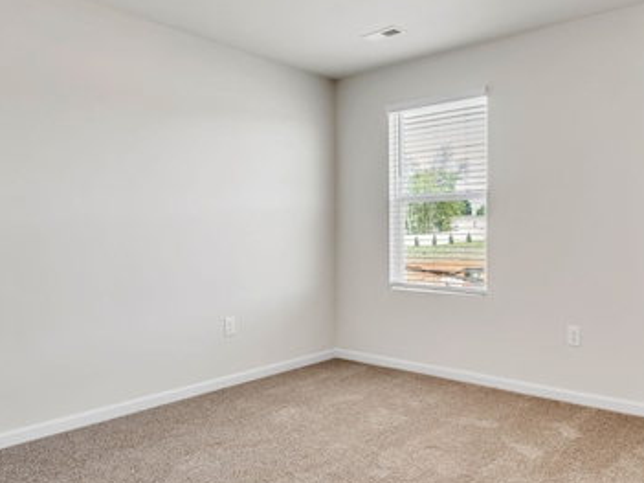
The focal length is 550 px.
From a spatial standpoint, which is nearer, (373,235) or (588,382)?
(588,382)

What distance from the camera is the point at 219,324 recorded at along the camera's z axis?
409 centimetres

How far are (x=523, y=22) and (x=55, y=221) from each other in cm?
303

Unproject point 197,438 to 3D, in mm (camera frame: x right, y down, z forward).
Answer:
(-646, 1052, 3151)

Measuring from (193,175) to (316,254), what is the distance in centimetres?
129

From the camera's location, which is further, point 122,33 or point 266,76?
point 266,76

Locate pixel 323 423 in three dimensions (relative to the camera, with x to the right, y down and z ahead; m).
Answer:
(0.03, 1.05, 3.26)

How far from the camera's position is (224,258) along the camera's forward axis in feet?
13.5

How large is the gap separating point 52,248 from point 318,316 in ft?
7.06

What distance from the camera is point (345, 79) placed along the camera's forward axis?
15.7 feet

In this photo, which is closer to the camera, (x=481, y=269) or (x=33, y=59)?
(x=33, y=59)

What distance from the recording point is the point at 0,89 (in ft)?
10.2

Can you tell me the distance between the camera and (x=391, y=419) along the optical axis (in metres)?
3.25

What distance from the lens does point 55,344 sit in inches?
132

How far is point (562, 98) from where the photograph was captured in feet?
11.0

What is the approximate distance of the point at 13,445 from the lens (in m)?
3.18

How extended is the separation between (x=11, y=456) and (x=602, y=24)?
13.1 feet

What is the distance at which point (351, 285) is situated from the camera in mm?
4778

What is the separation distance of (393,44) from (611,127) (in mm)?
1631

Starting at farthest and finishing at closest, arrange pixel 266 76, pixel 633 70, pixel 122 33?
pixel 266 76 → pixel 122 33 → pixel 633 70

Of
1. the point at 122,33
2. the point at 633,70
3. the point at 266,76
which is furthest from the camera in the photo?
the point at 266,76

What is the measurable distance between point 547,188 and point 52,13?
121 inches

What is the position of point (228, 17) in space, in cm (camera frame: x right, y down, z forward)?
(-57, -141, 354)
